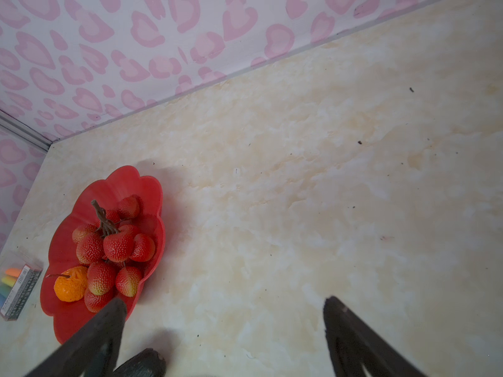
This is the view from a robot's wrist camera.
For a grab at the centre of this view, which way would the grab be too far relative to the orange near [69, 287], left or right? Right.
Suppose two grippers wait at opposite side edges of the image. Which one, right or left, has the longer reach to the orange near [69, 287]? Right.
